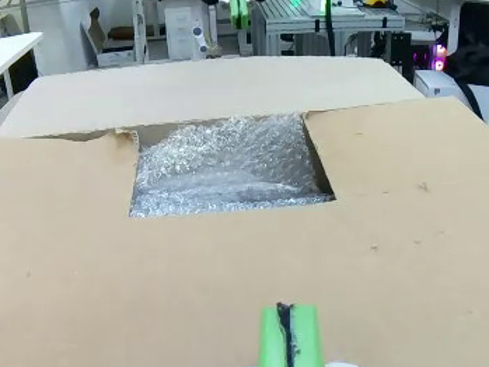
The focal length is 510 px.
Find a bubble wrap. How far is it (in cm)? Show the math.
Position in the image: (222, 161)
Endpoints: (137, 172), (313, 158)
Size in pixels = sqrt((313 - 137)^2 + (172 - 158)^2) = 177 px
True size ≈ 10.5 cm
Depth = focal length * true size / size in pixels = 510 * 10.5 / 177 = 30.3 cm
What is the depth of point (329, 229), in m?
0.226
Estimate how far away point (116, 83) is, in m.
0.417
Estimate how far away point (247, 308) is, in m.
0.184
